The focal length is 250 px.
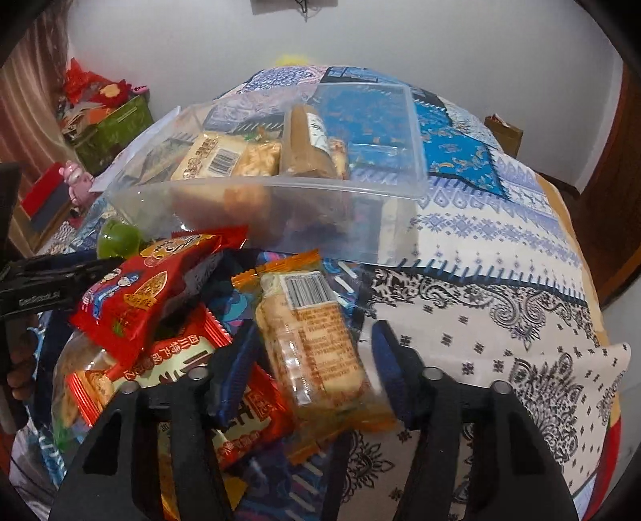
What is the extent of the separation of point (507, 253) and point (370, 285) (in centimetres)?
11.6

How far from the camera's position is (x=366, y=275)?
0.155m

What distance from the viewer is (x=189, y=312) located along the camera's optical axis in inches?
4.88

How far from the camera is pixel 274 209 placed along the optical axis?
135 mm

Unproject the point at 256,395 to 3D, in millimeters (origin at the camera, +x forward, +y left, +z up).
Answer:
(98, 26, -58)

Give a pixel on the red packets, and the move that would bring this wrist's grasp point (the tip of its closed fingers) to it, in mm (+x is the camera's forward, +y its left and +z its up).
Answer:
(132, 305), offset (-36, 87, 18)

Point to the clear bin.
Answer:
(281, 209)

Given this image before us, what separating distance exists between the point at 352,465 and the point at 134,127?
69.15 inches

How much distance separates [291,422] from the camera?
0.097 meters

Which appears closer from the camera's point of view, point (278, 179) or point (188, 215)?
point (278, 179)

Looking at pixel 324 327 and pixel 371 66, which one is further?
pixel 371 66

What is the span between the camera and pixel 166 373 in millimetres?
85

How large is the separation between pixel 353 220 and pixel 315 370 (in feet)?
0.256

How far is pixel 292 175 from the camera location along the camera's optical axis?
137 millimetres

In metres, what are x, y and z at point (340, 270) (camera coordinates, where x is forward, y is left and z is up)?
(0.159, -0.017, -0.003)

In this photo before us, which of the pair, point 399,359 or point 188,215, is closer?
point 399,359

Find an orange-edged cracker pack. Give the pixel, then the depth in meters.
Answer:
(317,345), 0.100 meters

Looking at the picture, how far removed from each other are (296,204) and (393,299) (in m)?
0.079

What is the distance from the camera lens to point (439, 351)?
0.112m

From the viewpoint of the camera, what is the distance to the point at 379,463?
85 millimetres
